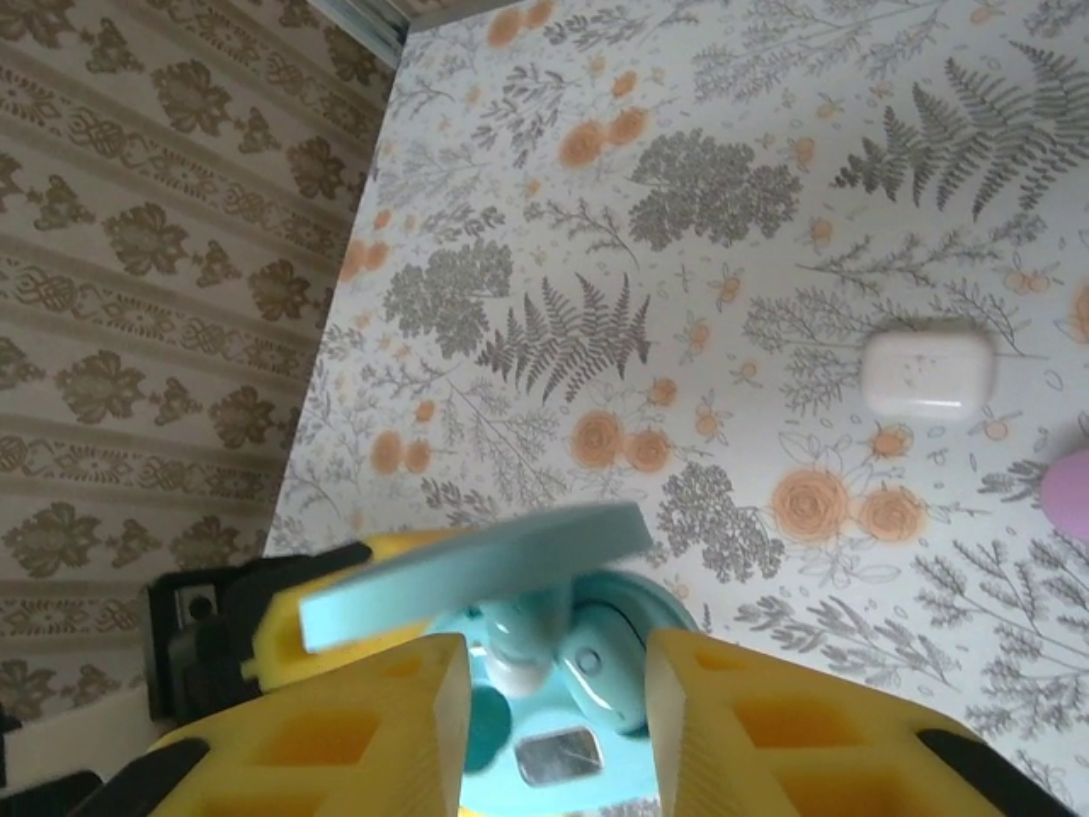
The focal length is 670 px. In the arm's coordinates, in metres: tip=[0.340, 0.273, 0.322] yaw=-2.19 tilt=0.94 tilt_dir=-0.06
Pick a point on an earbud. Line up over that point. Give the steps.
Earbud: at (603, 654)
Spot straight below the gripper: (625, 655)
Gap right in the image ≈ -0.004 m
Gap up in the image ≈ 0.001 m
Image right, in the arm's axes = (cos(yaw), sin(yaw)) = (cos(-2.19), sin(-2.19)) = (-0.580, -0.814)
Image up, in the arm's axes = (-sin(yaw), cos(yaw)) = (0.814, -0.580)
Move = gap right × image right + gap up × image up = -0.004 × (-0.580, -0.814) + 0.001 × (0.814, -0.580) = (0.003, 0.003) m
Goal = tip + move = (0.340, 0.273) + (0.003, 0.003) = (0.343, 0.276) m
Length of the move = √(0.003² + 0.003²) = 0.004 m
Lined up before the move (within 0.02 m)? 0.004 < 0.02, so yes
